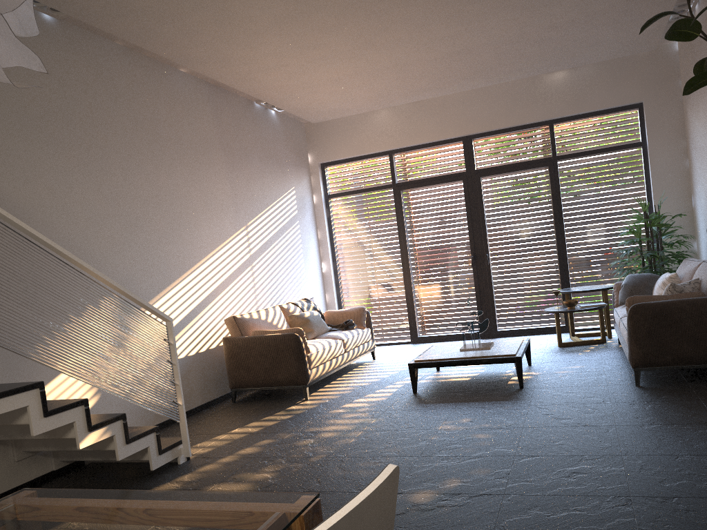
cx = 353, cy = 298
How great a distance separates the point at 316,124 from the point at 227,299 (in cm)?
373

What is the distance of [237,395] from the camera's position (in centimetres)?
679

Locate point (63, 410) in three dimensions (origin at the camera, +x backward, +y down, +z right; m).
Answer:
(-3.48, 0.64, -1.65)

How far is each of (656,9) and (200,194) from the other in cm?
498

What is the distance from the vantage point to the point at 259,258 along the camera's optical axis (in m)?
7.66

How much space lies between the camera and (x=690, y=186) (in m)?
7.70

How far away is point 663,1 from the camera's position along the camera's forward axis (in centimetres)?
584

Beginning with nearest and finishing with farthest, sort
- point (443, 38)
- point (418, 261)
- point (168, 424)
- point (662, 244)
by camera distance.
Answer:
1. point (168, 424)
2. point (443, 38)
3. point (662, 244)
4. point (418, 261)

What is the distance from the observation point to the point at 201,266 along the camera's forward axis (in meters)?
6.47

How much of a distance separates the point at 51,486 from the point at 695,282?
5.34 m

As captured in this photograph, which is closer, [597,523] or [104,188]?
[597,523]

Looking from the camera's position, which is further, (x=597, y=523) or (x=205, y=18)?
(x=205, y=18)

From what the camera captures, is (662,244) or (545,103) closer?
(662,244)

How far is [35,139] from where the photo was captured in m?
4.60

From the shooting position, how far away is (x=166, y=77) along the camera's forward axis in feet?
20.4

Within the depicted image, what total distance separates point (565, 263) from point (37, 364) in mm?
6600

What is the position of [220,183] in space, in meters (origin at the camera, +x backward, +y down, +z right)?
(-6.98, -1.31, -1.52)

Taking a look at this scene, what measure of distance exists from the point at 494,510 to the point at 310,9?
4.14 m

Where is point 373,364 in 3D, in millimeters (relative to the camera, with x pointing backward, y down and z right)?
(-7755, 839, 258)

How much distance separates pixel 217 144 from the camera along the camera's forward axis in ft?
22.9

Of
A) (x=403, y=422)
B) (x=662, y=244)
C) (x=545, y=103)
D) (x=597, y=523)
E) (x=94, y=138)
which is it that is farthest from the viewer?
(x=545, y=103)

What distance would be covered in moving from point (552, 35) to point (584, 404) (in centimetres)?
399

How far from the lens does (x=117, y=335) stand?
12.7 feet
